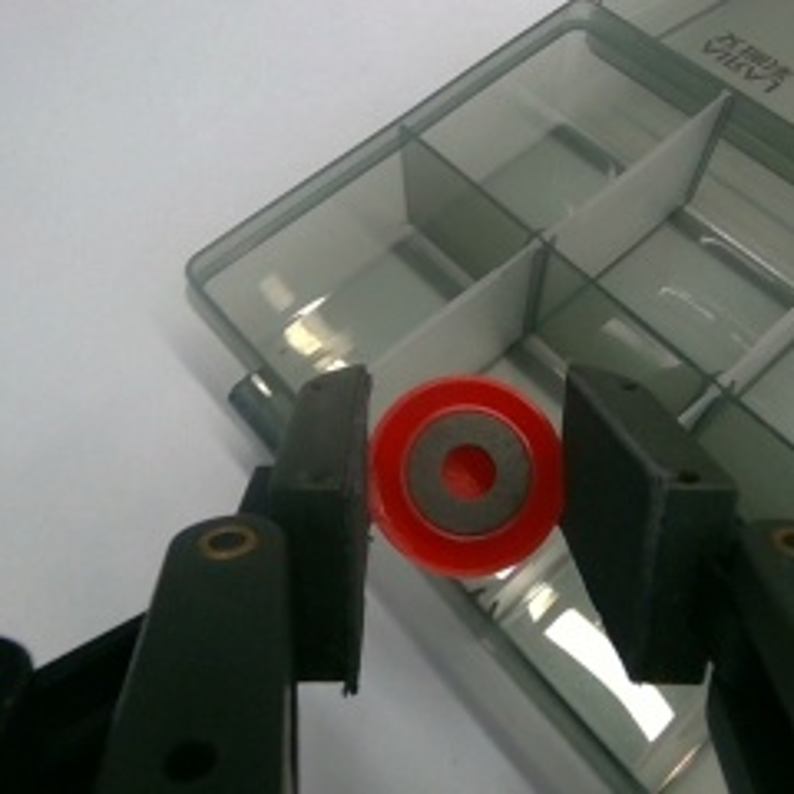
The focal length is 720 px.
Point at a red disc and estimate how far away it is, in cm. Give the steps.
Location: (441, 550)
Opposite edges: (466, 378), (466, 573)
Size in pixels = 573 - 378 = 195 px
Real size: about 2.4 cm
Distance = focal length * real size / size in pixels = 720 * 2.4 / 195 = 8.9 cm
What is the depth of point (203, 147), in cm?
23.0
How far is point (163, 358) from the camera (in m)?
0.198
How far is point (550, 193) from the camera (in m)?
0.212
